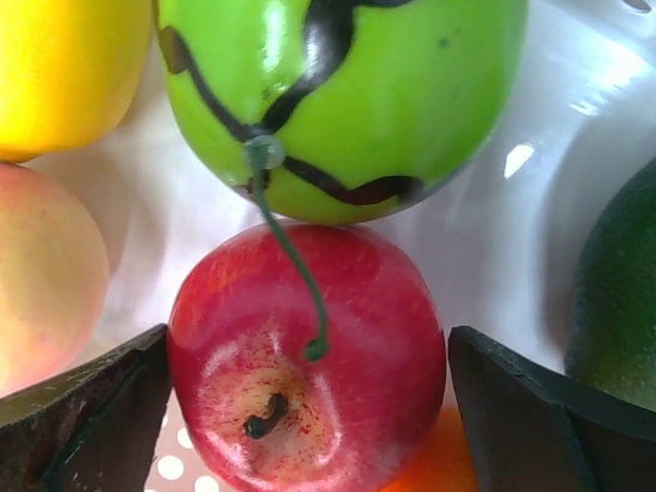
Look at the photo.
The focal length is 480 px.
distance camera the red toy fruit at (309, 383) Roughly 107 mm.
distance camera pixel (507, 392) Roughly 102 mm.
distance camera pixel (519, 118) Roughly 151 mm.
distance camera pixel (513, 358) Roughly 108 mm.
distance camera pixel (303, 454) Roughly 110 mm.
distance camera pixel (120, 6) Roughly 124 mm.
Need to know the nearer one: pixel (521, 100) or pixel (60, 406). Should be pixel (60, 406).
